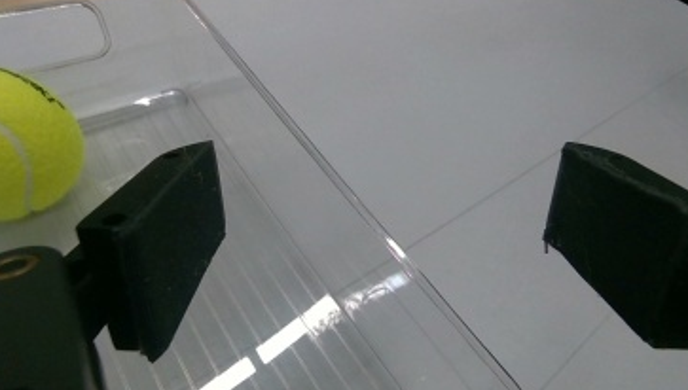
Operator: Is the spot at pixel (x=486, y=148) in front of the yellow tennis ball at (x=10, y=144), as seen from the camera?
Robot: no
Operator: What distance is the spot at pixel (x=579, y=290) from the camera at in centimetres?
Robot: About 22.0 centimetres.
Operator: The spot at pixel (x=482, y=212): more than 56 centimetres from the lens or not?
Robot: no
Operator: Need the closer of the spot at pixel (x=380, y=209) and the spot at pixel (x=258, y=106) to the camera.
Robot: The closer one is the spot at pixel (x=258, y=106).
Operator: Say how far the spot at pixel (x=597, y=347) is from the yellow tennis ball at (x=10, y=144). I need it in centimetres.
Robot: ~28.0 centimetres
